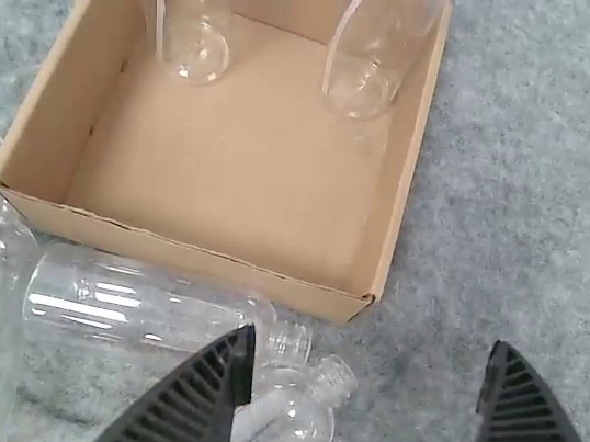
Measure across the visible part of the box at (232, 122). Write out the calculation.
Actual size ≈ 16.2 cm
Opposite edges: (40, 73), (413, 168)
Apparent size = √((413 - 40)² + (168 - 73)²) = 385 px
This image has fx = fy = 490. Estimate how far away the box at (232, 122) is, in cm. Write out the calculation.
Depth = focal length × actual size / apparent size = 490 × 16.2 / 385 = 20.6 cm
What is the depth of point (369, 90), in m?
0.28
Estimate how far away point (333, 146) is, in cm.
27.3
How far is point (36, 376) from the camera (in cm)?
21.3
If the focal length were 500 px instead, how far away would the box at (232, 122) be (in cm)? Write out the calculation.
Depth = focal length × actual size / apparent size = 500 × 16.2 / 385 = 21.0 cm
